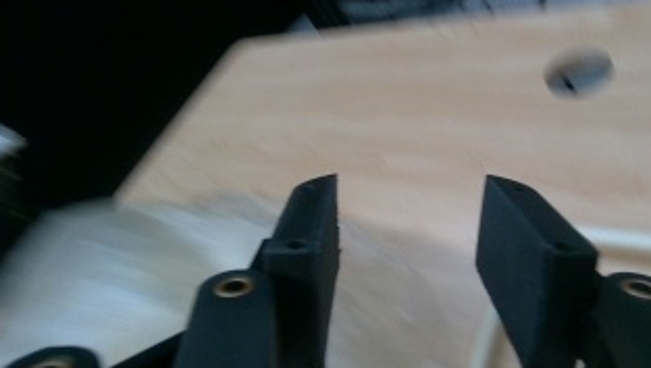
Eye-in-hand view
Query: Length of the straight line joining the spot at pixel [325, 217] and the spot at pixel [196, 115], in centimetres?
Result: I get 64.2 centimetres.
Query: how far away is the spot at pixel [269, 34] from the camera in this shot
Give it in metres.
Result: It's 1.545 metres away.
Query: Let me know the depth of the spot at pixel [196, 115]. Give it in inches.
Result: 27.2 inches or so.
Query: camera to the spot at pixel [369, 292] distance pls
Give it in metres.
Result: Roughly 0.331 metres from the viewpoint.
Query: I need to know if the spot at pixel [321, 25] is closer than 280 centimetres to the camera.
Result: Yes
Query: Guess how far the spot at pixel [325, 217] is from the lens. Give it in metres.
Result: That's 0.087 metres.
